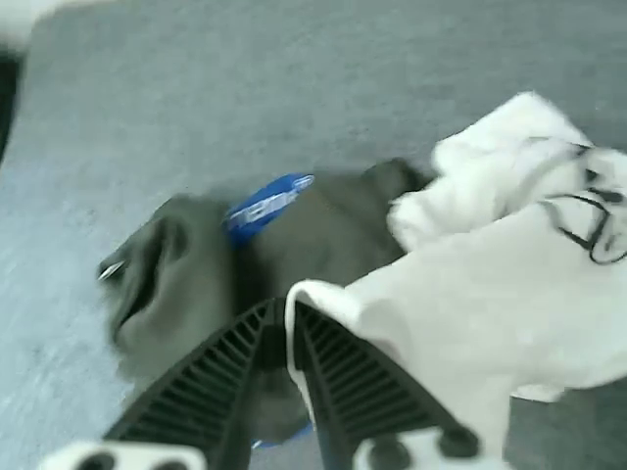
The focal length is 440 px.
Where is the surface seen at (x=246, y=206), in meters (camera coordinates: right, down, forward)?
(-0.046, -0.021, 0.314)

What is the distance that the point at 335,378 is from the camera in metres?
0.097

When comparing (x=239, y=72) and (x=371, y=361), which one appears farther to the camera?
(x=239, y=72)

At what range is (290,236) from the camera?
0.905 feet

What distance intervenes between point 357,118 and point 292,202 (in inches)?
4.10

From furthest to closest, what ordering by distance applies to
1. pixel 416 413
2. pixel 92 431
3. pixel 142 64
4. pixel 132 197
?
pixel 142 64 > pixel 132 197 > pixel 92 431 > pixel 416 413

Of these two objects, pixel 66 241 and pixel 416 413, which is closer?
pixel 416 413

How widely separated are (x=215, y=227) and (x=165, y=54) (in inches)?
10.23

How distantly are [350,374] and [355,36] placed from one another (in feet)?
1.101

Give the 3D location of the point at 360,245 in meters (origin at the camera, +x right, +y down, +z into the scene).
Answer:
(0.028, 0.006, 0.259)

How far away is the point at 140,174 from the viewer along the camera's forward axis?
398 millimetres

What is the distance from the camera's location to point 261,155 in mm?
364

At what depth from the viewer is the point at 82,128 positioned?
439 millimetres

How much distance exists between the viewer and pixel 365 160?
0.332 m

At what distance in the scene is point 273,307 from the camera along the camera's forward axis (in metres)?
0.126

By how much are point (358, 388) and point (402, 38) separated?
0.328 m

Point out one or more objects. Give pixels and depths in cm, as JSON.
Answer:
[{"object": "blue strip", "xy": [267, 203], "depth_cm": 30.6}, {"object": "crumpled dark olive shirt", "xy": [186, 274], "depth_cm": 24.9}]

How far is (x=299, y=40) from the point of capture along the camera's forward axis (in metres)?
0.386
